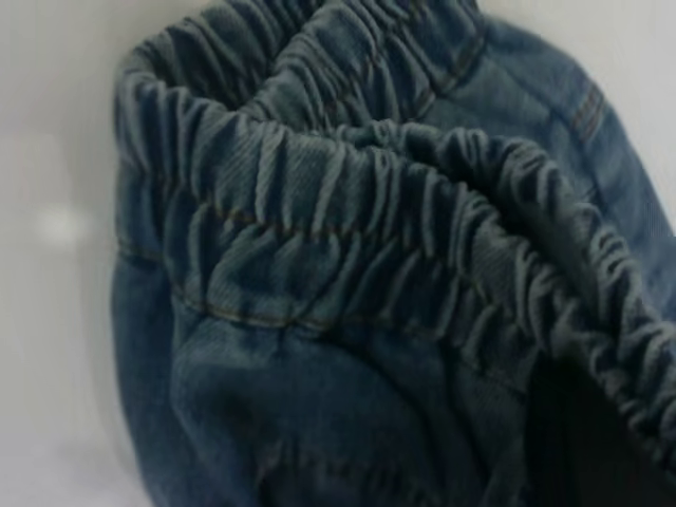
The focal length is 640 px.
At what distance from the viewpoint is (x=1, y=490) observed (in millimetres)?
147

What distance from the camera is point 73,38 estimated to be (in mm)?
145

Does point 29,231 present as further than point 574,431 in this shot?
Yes

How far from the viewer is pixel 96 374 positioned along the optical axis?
0.515ft

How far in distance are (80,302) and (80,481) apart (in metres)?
0.04

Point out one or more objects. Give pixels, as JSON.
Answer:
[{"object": "ruffled waistband", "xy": [350, 181]}]

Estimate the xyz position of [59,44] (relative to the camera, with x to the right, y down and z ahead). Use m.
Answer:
(-0.063, -0.048, 0.144)

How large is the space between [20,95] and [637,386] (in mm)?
135

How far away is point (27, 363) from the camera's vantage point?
0.483 ft

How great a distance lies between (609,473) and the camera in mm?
89

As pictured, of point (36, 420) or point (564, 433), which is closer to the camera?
point (564, 433)

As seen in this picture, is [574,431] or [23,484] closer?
[574,431]

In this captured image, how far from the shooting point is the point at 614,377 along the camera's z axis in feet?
0.38

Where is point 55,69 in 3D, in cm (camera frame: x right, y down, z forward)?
(-6.4, -4.2, 14.4)

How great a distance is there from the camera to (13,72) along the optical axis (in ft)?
0.46

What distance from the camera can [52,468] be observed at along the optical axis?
6.01 inches

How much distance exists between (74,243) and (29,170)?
0.061 feet

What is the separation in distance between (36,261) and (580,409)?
117 mm
